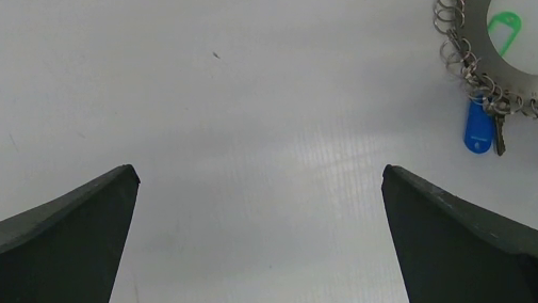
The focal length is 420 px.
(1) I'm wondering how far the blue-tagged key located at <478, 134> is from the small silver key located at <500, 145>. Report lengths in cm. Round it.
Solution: Between the small silver key located at <500, 145> and the blue-tagged key located at <478, 134>, the distance is 2 centimeters.
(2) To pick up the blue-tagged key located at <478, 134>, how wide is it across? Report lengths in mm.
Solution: The blue-tagged key located at <478, 134> is approximately 21 millimeters in width.
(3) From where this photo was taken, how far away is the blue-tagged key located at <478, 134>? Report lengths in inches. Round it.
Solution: Along the camera's viewing axis, the blue-tagged key located at <478, 134> is 13 inches out.
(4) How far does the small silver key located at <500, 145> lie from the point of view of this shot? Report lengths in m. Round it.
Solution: The small silver key located at <500, 145> has a depth from the camera of 0.33 meters.
